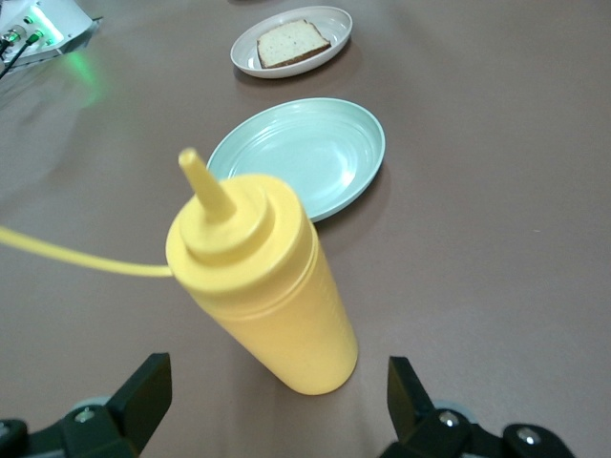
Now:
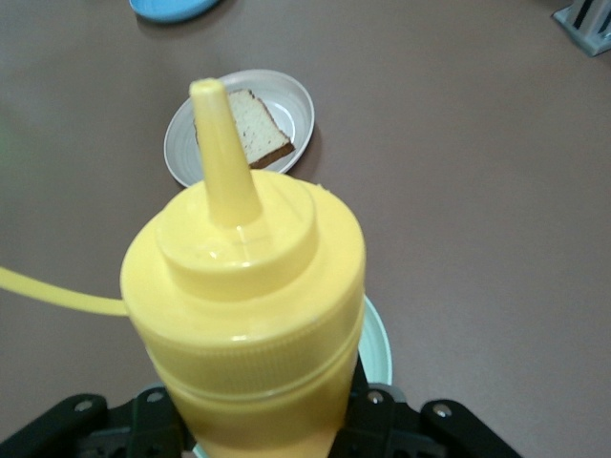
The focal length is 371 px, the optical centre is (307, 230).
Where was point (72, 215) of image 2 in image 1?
[151, 99]
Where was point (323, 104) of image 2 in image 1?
[361, 29]
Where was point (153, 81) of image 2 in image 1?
[231, 26]
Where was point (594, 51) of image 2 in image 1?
out of view
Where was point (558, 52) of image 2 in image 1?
out of view
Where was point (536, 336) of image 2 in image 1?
[516, 147]
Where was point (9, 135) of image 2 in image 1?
[117, 61]
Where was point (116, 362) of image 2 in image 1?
[164, 175]
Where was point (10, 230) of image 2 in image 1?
[104, 109]
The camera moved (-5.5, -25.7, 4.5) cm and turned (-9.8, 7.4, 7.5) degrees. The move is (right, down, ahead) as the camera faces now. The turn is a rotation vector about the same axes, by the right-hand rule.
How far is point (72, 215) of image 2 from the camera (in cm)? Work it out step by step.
Same point in image 1: (151, 99)
Lens distortion: small
With the camera's turn undone = (151, 99) rotated by (9.8, -7.4, -7.5) degrees = (52, 38)
Disparity in y = 38 - 215 = -177 px
Pixels from centre = 38 - 230 = -192 px
Depth = (focal length * move down - pixels from centre * move ahead) / disparity = (371 * (-25.7) - (-192) * 4.5) / (-177) = (-9534.7 - (-864)) / (-177) = -8670.7 / (-177) = 49.0 cm
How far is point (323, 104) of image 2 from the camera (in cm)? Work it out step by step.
Same point in image 1: (361, 29)
Lens distortion: small
With the camera's turn undone = (361, 29) rotated by (9.8, -7.4, -7.5) degrees = (282, -64)
Disparity in y = -64 - 104 = -168 px
Pixels from centre = -64 - 230 = -294 px
Depth = (focal length * move down - pixels from centre * move ahead) / disparity = (371 * (-25.7) - (-294) * 4.5) / (-168) = (-9534.7 - (-1323)) / (-168) = -8211.7 / (-168) = 48.9 cm
